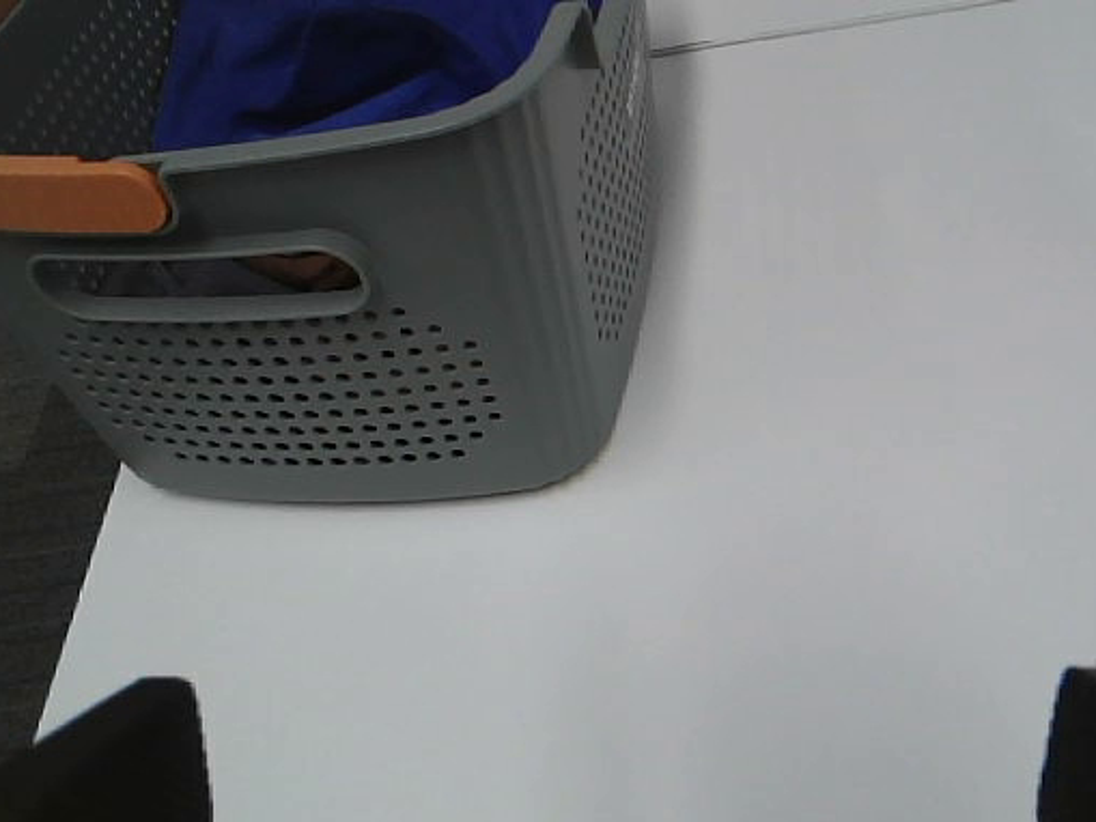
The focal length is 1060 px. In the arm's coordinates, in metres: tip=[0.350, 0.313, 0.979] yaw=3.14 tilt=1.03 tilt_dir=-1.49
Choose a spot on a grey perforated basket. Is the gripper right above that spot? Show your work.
Grey perforated basket: pixel (492, 220)
Going straight down, the gripper lands: below the picture
Gap right in the picture ≈ -0.056 m
Gap up in the picture ≈ 0.230 m
Picture right, in the arm's axes = (cos(yaw), sin(yaw)) = (cos(3.14), sin(3.14)) = (-1.000, 0.002)
Picture up, in the arm's axes = (-sin(yaw), cos(yaw)) = (-0.002, -1.000)
Move = gap right × picture right + gap up × picture up = -0.056 × (-1.000, 0.002) + 0.230 × (-0.002, -1.000) = (0.056, -0.230) m
New position = tip + move = (0.350, 0.313) + (0.056, -0.230) = (0.406, 0.083) m
Length of the move = √(0.056² + (-0.230)²) = 0.237 m
Lined up (within 0.02 m)? 0.237 ≥ 0.02, so no
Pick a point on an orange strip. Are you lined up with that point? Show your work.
Orange strip: pixel (29, 194)
Going straight down, the gripper lands: below the picture
Gap right in the picture ≈ -0.194 m
Gap up in the picture ≈ 0.223 m
Picture right, in the arm's axes = (cos(yaw), sin(yaw)) = (cos(3.14), sin(3.14)) = (-1.000, 0.002)
Picture up, in the arm's axes = (-sin(yaw), cos(yaw)) = (-0.002, -1.000)
Move = gap right × picture right + gap up × picture up = -0.194 × (-1.000, 0.002) + 0.223 × (-0.002, -1.000) = (0.194, -0.223) m
New position = tip + move = (0.350, 0.313) + (0.194, -0.223) = (0.544, 0.090) m
Length of the move = √(0.194² + (-0.223)²) = 0.296 m
Lined up (within 0.02 m)? 0.296 ≥ 0.02, so no
